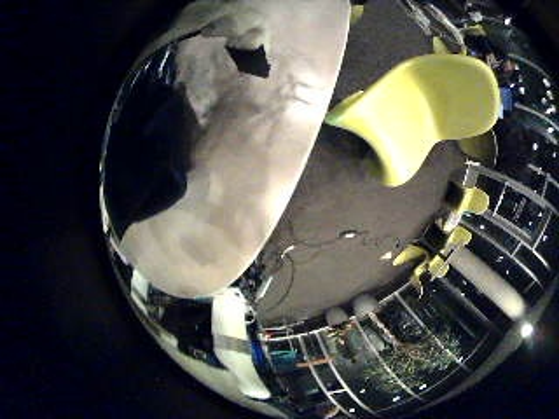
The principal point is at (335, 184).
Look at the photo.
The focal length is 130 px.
Tell me the distance from the viewpoint to the point at column 437, row 212. Give it in mm. Digits only.
2079
Which lies at a shorter distance from the camera: the point at column 437, row 137 or the point at column 338, row 163?
point at column 437, row 137
Which has the lower depth value, the point at column 282, row 131 or the point at column 320, row 171?
point at column 282, row 131
What is the Euclidean distance between the point at column 320, row 171 and the point at column 273, row 283 (mm)? Digits only.
1414
What's the distance to the point at column 273, row 283 from the camera position (mm)? Digits only.
1203
How much is the distance from the point at column 338, row 163 to the point at column 437, row 137 (mm)? Digits only.
695
